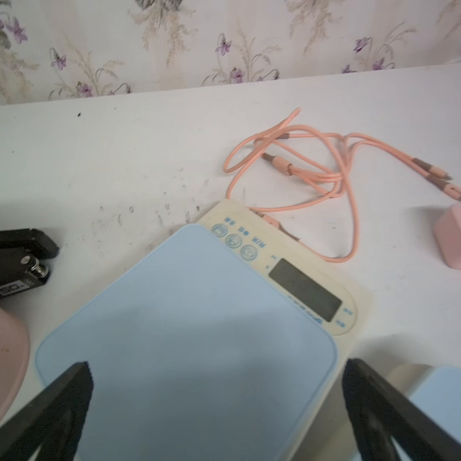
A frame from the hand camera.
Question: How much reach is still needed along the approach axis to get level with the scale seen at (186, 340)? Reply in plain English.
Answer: The approach-axis offset between the TCP and the scale seen at (186, 340) is 39 millimeters.

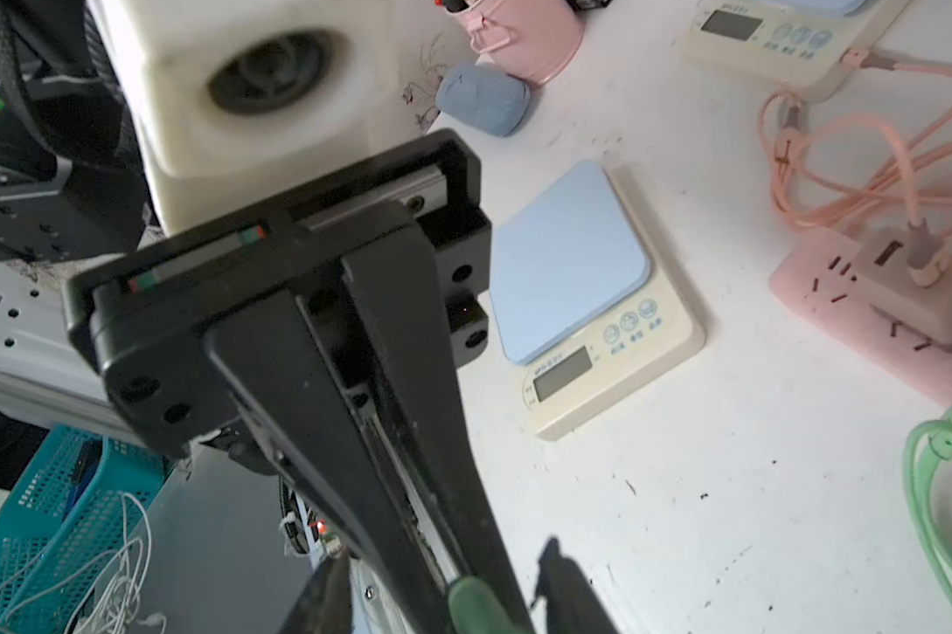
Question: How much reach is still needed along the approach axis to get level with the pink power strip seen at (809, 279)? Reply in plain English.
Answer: The approach-axis offset between the TCP and the pink power strip seen at (809, 279) is 222 millimeters.

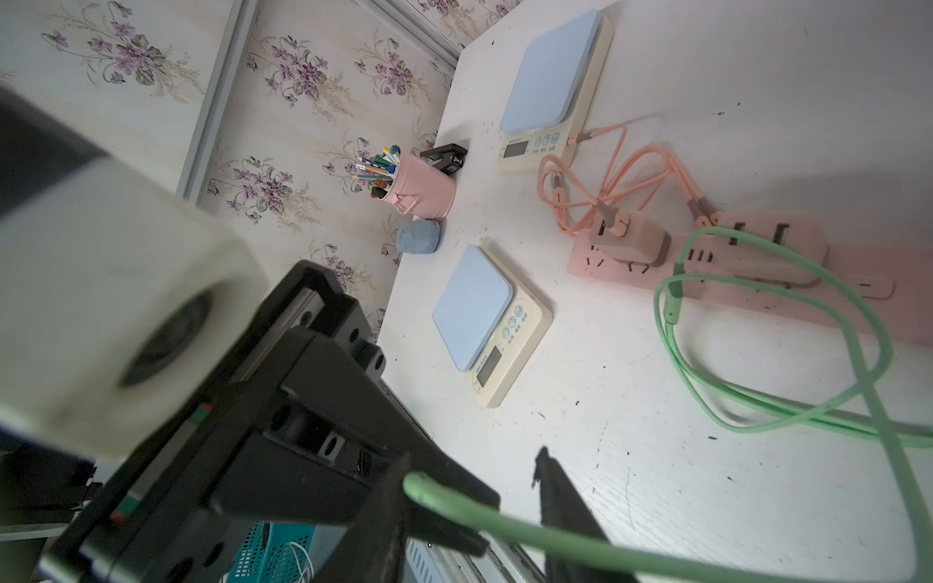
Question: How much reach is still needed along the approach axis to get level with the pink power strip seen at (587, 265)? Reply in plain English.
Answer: The approach-axis offset between the TCP and the pink power strip seen at (587, 265) is 224 millimeters.

